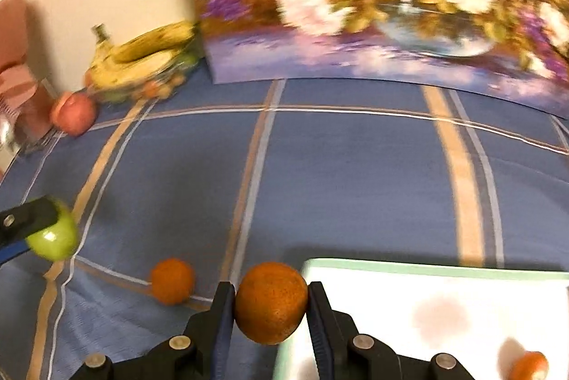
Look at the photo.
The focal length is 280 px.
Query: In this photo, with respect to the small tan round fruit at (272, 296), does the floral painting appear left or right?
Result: Right.
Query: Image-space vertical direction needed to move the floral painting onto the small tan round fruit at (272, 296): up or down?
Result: Down.
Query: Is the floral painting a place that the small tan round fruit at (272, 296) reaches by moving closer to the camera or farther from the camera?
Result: Farther.
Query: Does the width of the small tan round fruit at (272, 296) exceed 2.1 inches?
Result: No.
